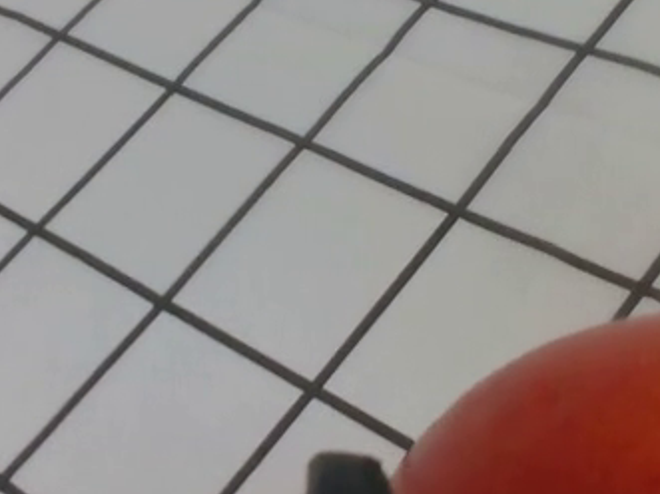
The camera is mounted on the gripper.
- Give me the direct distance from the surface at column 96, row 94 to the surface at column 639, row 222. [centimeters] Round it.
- 13 cm
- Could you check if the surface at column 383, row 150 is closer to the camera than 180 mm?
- no
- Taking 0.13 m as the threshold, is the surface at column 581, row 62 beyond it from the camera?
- yes
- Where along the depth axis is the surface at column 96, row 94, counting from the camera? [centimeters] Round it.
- 28 cm
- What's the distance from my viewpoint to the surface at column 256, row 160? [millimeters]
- 259 mm
